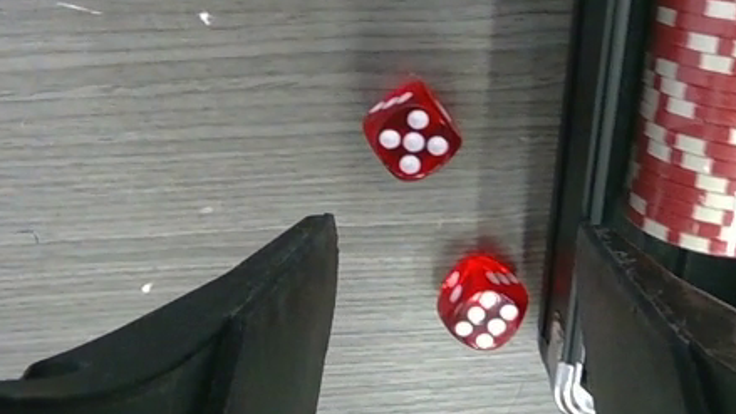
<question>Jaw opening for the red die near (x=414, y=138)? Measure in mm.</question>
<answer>19 millimeters</answer>
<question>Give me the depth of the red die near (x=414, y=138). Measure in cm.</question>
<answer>17.2 centimeters</answer>
